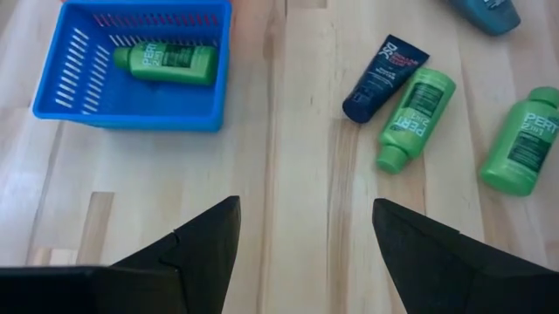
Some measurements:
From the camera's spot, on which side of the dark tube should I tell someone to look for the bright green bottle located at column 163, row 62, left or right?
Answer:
left
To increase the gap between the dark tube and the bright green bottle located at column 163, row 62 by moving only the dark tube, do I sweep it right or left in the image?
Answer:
right
